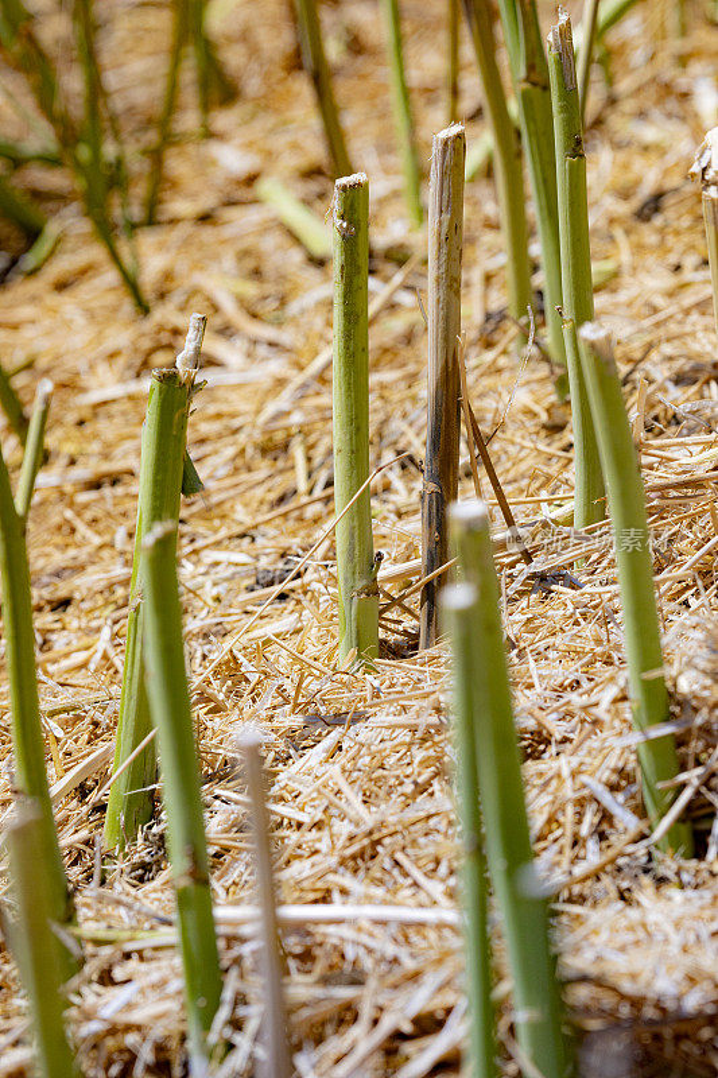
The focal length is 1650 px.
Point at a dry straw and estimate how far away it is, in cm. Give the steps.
Pixel: (441, 359)
Endpoints: (429, 646), (453, 124)
Apparent size = √((453 − 429)² + (646 − 124)²) = 523 px
Physical size ≈ 19.0 cm
Distance = focal length × physical size / apparent size = 1650 × 19.0 / 523 = 59.9 cm
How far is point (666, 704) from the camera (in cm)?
52.0
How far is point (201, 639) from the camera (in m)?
0.745
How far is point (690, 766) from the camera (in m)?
0.527
